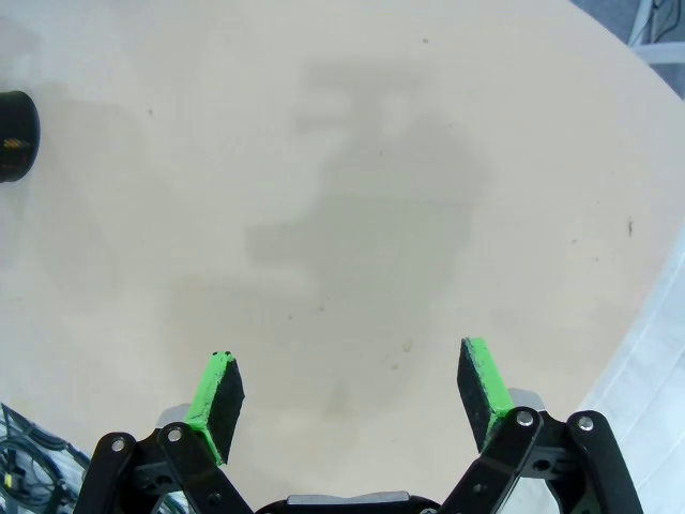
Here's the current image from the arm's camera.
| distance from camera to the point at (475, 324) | 30.7 cm. |
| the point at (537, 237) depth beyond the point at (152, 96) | 4.7 cm. |
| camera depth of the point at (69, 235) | 26.5 cm. |
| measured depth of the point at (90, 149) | 24.4 cm. |
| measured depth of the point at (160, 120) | 24.1 cm. |
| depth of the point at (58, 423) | 33.7 cm. |
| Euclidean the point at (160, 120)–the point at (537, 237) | 29.9 cm. |
